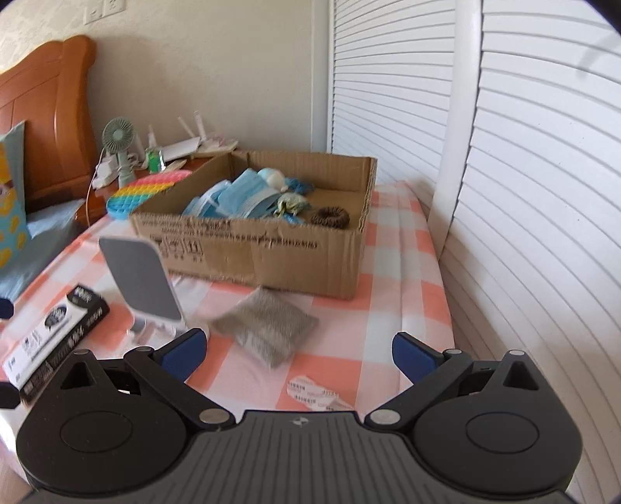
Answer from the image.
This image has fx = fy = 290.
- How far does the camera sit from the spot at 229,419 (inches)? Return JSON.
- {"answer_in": 2.1}
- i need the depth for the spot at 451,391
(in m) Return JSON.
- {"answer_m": 0.069}
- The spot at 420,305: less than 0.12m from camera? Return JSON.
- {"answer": false}
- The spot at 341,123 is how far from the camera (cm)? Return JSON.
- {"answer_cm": 85.4}
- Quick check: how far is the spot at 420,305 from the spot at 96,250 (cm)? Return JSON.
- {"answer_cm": 44.6}
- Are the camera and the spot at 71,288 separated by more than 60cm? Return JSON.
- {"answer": false}
